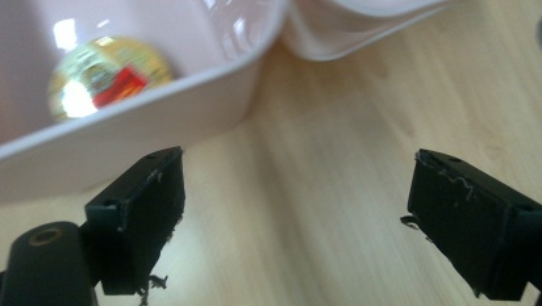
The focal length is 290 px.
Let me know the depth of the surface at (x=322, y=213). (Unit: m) 0.209
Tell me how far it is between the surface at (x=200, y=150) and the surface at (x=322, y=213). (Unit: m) 0.099
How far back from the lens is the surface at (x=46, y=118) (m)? 0.187
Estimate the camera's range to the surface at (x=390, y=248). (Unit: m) 0.213
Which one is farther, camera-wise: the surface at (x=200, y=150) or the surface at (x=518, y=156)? surface at (x=518, y=156)
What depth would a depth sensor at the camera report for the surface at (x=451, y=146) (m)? 0.226
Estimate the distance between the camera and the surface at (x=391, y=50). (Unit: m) 0.225
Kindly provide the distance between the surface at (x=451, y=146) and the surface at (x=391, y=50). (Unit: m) 0.090
